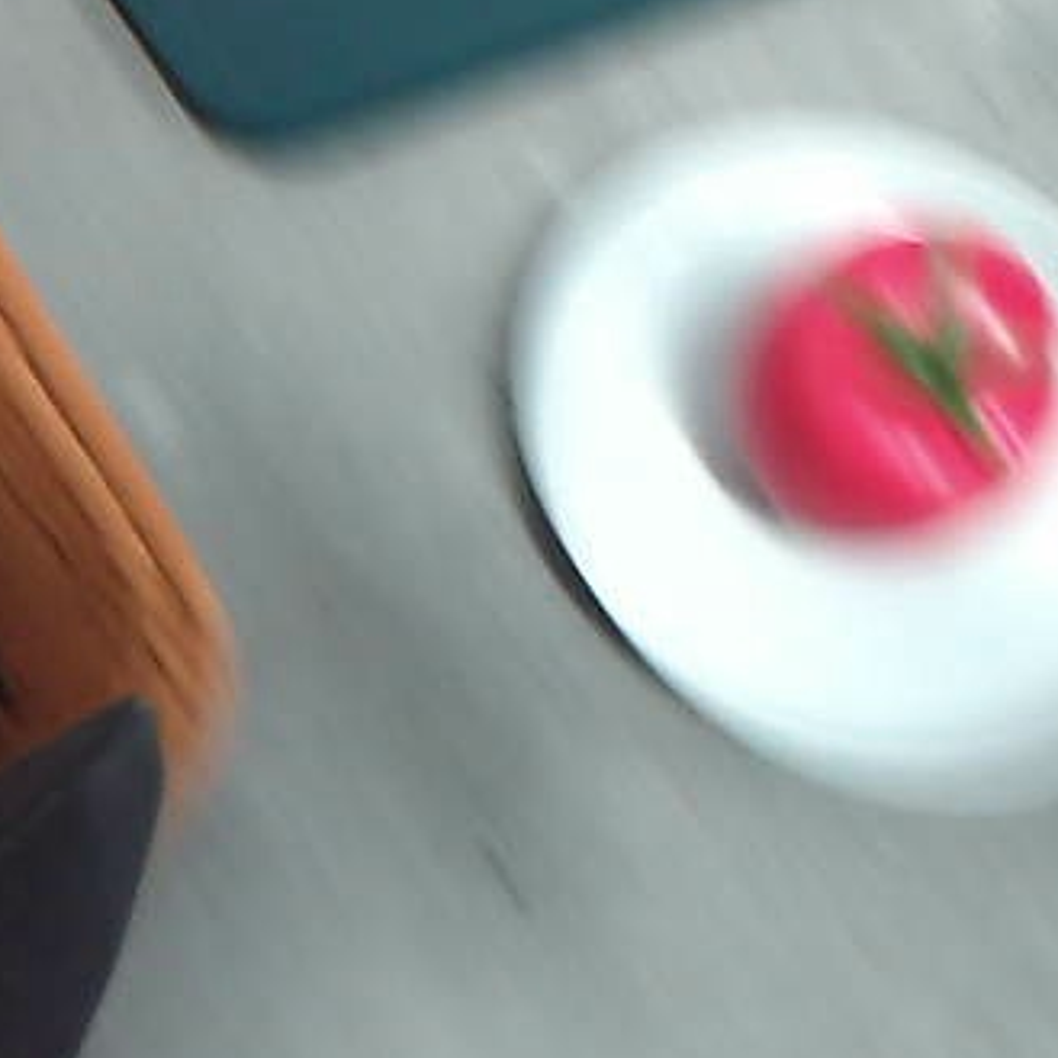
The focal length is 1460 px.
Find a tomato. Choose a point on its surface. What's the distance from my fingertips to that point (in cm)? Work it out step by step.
Where the fingertips would meet: at (682, 731), depth ≈ 12.3 cm
Tomato: at (898, 393), depth ≈ 32.0 cm
Ahead = object depth − fingertip depth = 32.0 − 12.3 = 19.7 cm
Right of the fingertips ≈ 4.9 cm
Down from the fingertips ≈ -2.7 cm
Straight-line distance = √(ahead² + right² + down²) = √(19.7² + 4.9² + (-2.7)²) = 20.5 cm
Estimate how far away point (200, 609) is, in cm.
25.5
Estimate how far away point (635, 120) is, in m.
0.420
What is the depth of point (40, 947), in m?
0.103
